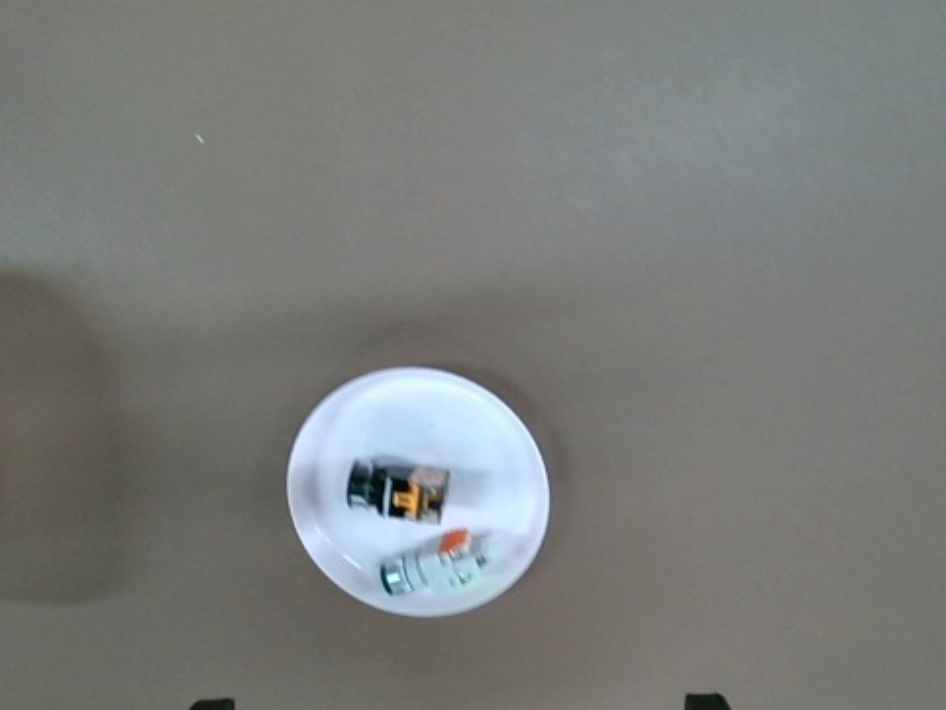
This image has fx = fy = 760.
<question>Tell me if the pale plate at 409,416 would slide into a 100 mm opening without touching the sides.</question>
<answer>No</answer>
<question>What's the camera's distance to the pale plate at 409,416 (millimetres)?</question>
<answer>533 mm</answer>
